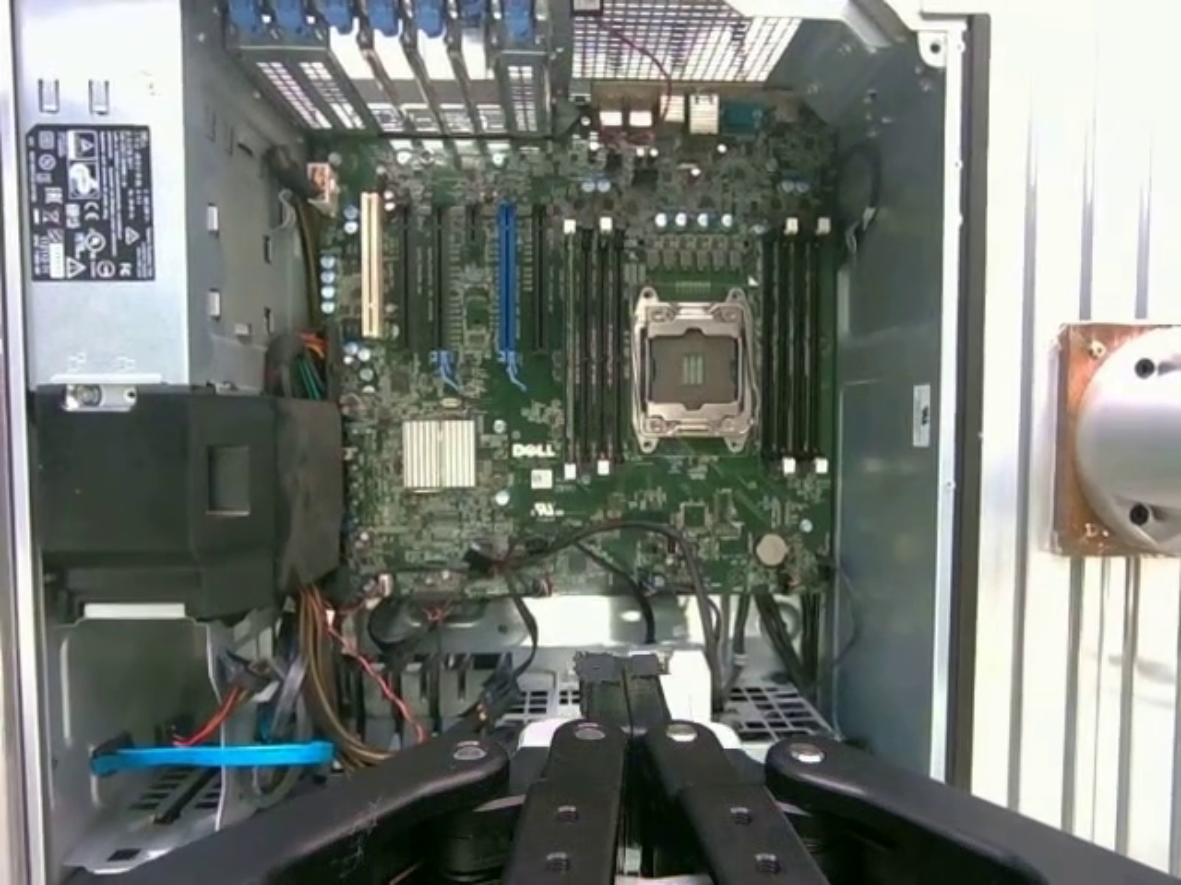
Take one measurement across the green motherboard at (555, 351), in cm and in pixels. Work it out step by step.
Actual size ≈ 31.6 cm
Endpoints: (335, 355), (832, 348)
Size in the image = sqrt((832 - 335)^2 + (355 - 348)^2) = 497 px
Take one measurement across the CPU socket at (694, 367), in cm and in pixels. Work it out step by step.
Actual size ≈ 8.4 cm
Endpoints: (694, 303), (694, 436)
Size in the image = 436 - 303 = 133 px
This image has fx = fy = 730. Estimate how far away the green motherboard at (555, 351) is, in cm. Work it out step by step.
Depth = focal length * actual size / size in the image = 730 * 31.6 / 497 = 46.4 cm
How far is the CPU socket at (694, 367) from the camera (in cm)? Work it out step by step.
Depth = focal length * actual size / size in the image = 730 * 8.4 / 133 = 46.1 cm
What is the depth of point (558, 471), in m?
0.47
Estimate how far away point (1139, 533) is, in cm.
48.2
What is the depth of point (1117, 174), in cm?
49.8
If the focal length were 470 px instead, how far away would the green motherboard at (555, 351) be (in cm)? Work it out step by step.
Depth = focal length * actual size / size in the image = 470 * 31.6 / 497 = 29.9 cm
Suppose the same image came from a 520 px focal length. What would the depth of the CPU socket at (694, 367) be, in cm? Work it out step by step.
Depth = focal length * actual size / size in the image = 520 * 8.4 / 133 = 32.8 cm
